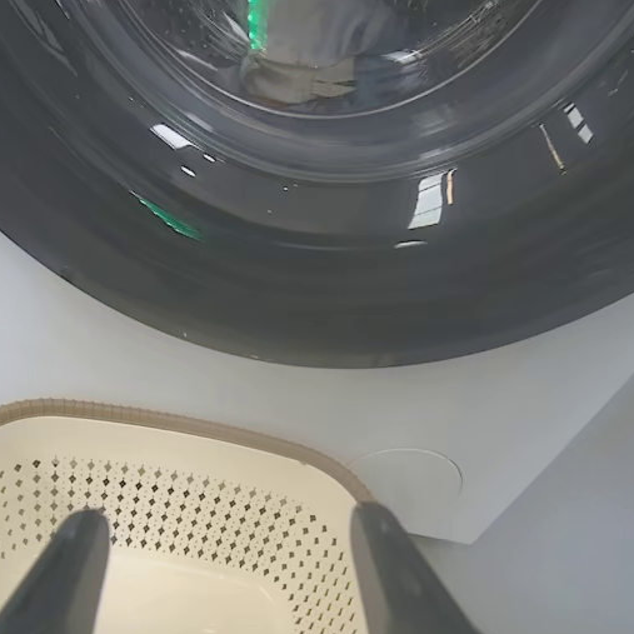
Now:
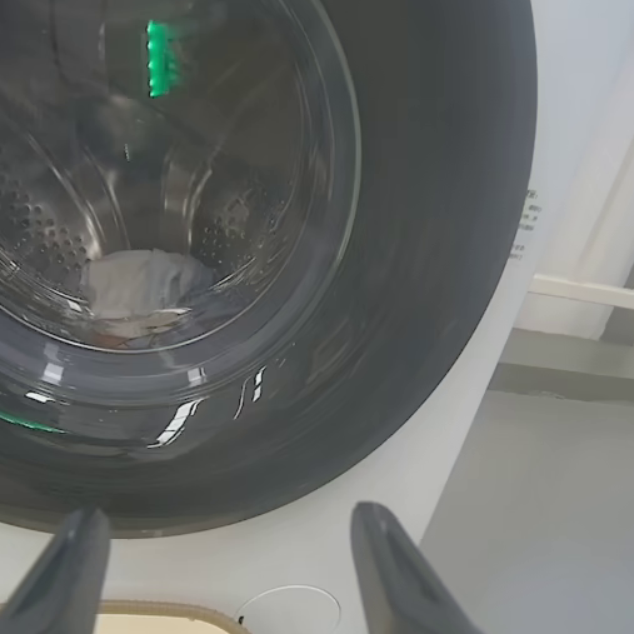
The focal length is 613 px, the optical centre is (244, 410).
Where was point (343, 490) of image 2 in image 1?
[515, 358]
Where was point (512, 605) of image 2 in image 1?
[627, 520]
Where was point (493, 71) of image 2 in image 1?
out of view
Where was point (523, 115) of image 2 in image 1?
out of view
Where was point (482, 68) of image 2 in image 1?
out of view
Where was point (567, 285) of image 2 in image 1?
out of view
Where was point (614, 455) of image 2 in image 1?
out of view
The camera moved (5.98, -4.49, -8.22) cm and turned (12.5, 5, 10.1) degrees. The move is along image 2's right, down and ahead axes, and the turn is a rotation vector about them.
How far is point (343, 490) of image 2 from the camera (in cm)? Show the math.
In image 1: (515, 358)
Lens distortion: small
Without the rotation = (515, 358) rotated by (-12.5, -5, -10.1) degrees = (452, 451)
Disparity in x = 452 - 343 = 109 px
Pixels from centre = 452 - 244 = 208 px
Depth = (focal length * move right - pixels from centre * move ahead) / disparity = (613 * 5.98 - 208 * (-8.22)) / 109 = (3665.74 - (-1709.76)) / 109 = 5375.5 / 109 = 49.3 cm
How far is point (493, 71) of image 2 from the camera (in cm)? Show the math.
In image 1: out of view, so can't triangulate
Depth: about 30.4 cm
